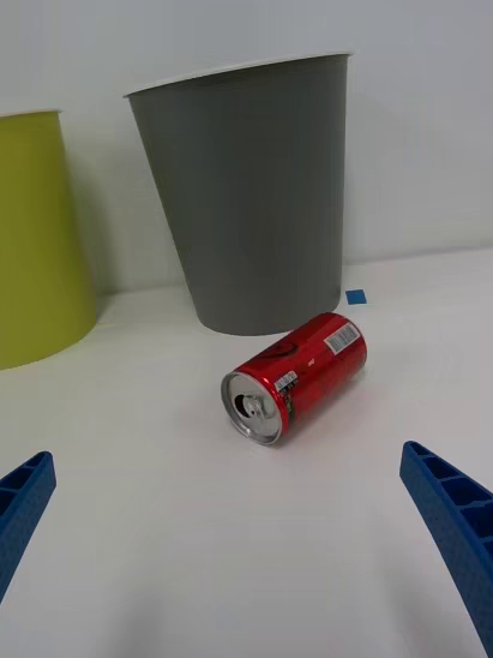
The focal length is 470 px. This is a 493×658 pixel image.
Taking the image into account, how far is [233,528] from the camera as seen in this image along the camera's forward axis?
25.2cm

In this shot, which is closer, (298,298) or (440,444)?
(440,444)

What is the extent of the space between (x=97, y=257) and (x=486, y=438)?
48.3 centimetres

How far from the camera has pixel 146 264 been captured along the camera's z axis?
600 millimetres

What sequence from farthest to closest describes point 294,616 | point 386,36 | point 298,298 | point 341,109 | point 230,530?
point 386,36, point 298,298, point 341,109, point 230,530, point 294,616

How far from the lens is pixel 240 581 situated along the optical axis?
0.736 feet

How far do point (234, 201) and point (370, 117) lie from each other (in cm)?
23.2

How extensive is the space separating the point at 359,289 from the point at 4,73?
45.4 cm

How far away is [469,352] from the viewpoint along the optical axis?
37.6 centimetres

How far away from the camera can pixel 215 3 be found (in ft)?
1.521

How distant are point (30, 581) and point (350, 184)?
1.608ft

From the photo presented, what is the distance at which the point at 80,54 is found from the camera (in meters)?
0.487

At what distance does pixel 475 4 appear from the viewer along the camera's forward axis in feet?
1.518

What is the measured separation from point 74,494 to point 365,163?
453 millimetres

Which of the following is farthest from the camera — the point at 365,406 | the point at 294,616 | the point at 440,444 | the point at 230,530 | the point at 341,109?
the point at 341,109

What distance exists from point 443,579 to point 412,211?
44.5cm

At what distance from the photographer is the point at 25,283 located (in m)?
0.433

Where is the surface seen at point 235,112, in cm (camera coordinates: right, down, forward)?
(-0.8, -15.8, 34.1)

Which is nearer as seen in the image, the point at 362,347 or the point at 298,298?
the point at 362,347

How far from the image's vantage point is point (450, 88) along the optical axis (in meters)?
0.499

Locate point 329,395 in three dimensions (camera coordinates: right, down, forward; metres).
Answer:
(0.057, 0.046, 0.326)

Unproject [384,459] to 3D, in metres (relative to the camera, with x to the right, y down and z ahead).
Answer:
(0.082, 0.078, 0.284)

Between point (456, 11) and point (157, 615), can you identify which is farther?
point (456, 11)
